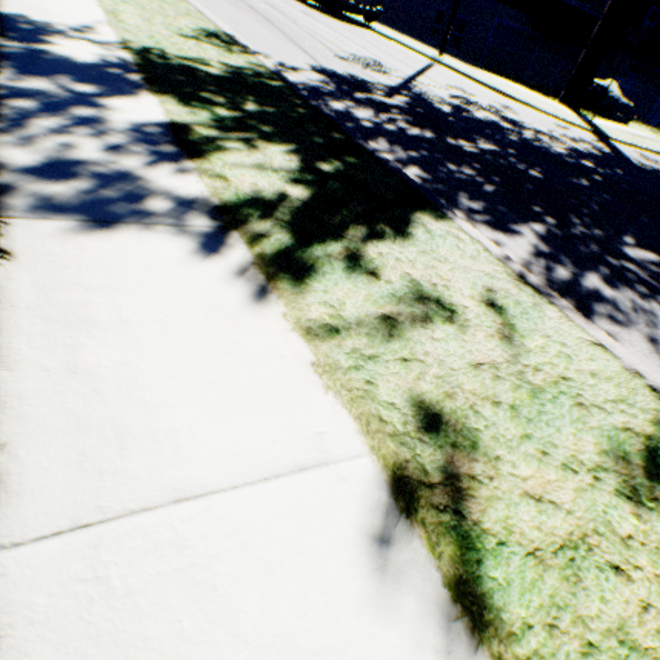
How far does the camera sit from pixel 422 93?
10289 millimetres

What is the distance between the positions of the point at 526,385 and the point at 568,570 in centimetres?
100

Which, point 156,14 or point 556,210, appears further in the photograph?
point 156,14

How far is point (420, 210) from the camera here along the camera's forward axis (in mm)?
4121

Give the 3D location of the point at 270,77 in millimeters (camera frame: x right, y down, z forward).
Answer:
(-759, -3362, 6834)

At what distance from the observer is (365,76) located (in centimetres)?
1005

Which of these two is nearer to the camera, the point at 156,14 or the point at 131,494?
the point at 131,494

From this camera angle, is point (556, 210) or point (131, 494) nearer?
point (131, 494)

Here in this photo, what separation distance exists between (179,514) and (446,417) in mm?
1121

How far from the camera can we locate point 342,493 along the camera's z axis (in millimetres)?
1643

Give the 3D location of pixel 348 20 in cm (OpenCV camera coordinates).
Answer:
(92, -1324, 2167)

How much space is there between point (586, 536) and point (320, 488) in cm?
100

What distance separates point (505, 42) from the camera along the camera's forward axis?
24.5 meters

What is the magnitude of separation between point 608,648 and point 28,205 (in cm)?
311

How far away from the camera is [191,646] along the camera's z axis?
3.92ft

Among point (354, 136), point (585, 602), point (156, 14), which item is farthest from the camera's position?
point (156, 14)

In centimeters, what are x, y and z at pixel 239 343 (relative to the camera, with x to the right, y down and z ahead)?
(-38, 6, 216)

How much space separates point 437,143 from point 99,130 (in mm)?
4577

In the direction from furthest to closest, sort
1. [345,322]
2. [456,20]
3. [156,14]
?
[456,20] > [156,14] > [345,322]

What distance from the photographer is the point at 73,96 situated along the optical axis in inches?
165

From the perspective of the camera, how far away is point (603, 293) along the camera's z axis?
397 cm

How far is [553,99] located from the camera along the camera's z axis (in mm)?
19077

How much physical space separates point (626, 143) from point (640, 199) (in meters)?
6.93
